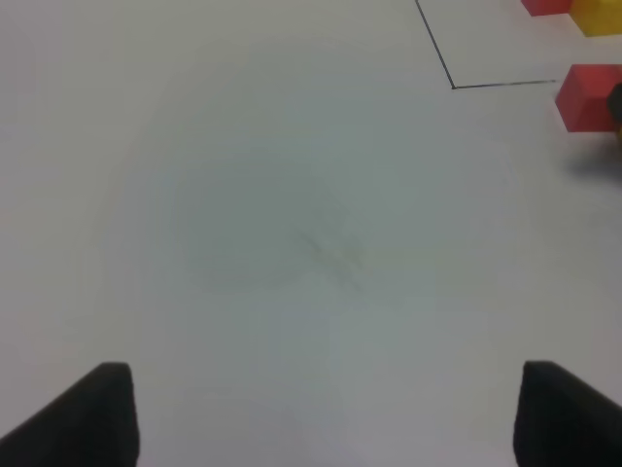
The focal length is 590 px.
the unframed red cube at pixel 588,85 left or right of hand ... right
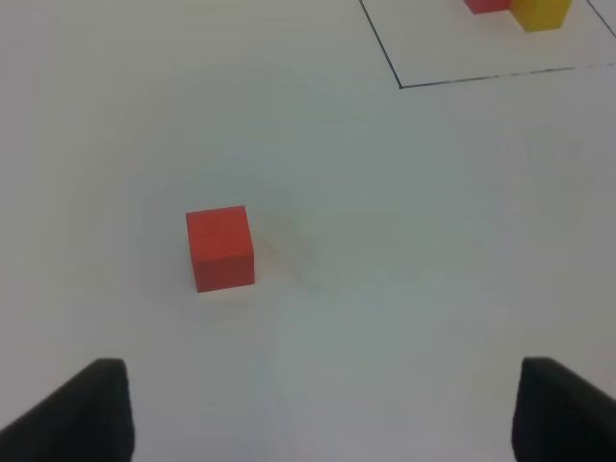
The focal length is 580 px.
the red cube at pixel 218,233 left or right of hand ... left
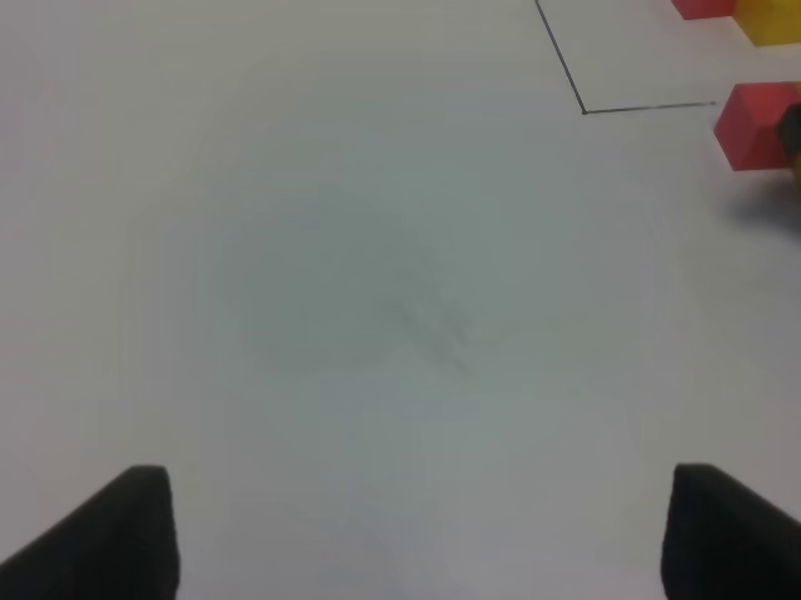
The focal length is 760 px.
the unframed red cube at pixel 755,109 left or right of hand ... right
